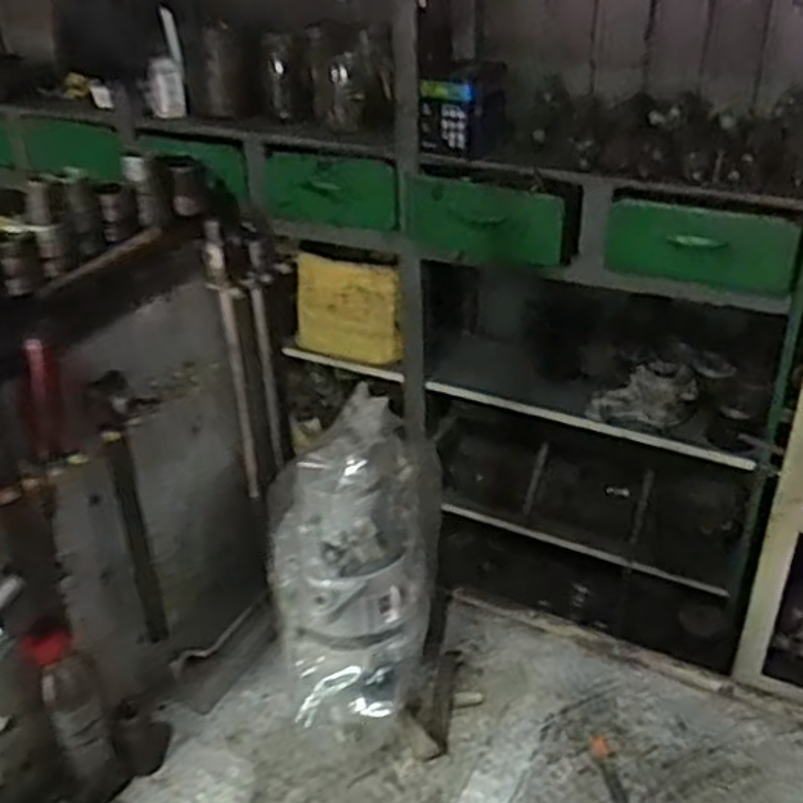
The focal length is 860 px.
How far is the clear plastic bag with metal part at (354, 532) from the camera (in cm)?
72.5
